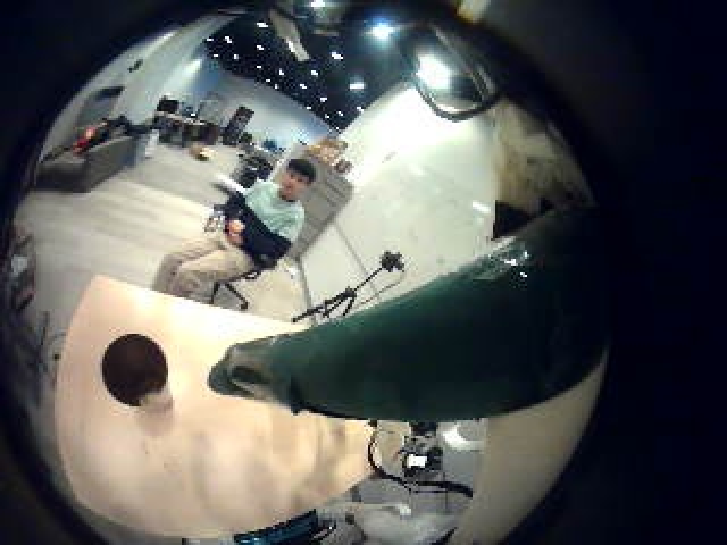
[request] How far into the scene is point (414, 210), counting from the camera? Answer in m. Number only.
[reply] 1.3
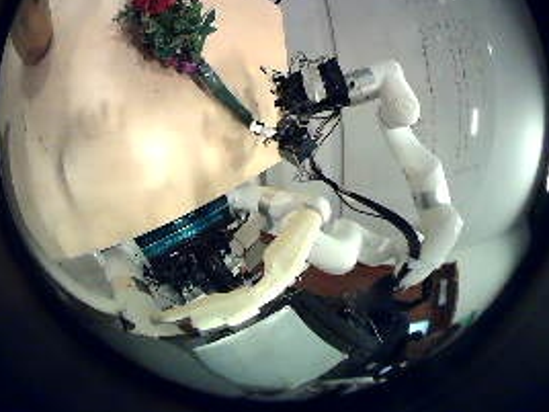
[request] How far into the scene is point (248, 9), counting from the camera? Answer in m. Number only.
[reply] 0.2
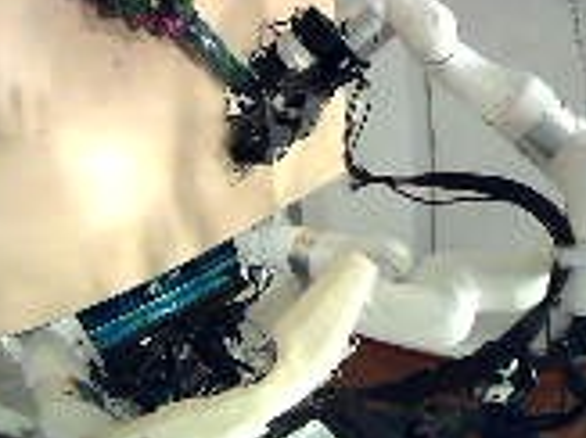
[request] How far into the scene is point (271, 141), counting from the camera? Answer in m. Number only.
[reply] 0.4
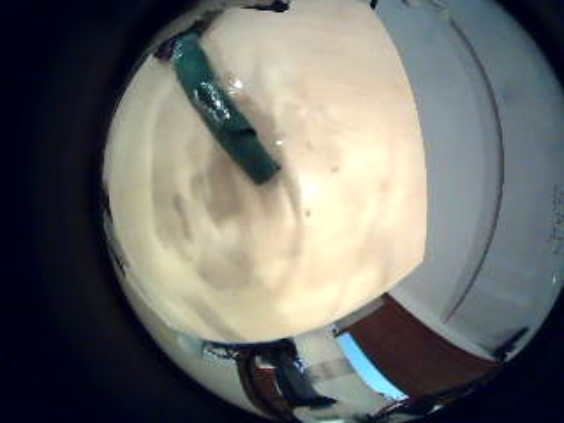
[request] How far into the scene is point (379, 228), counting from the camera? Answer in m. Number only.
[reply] 0.2
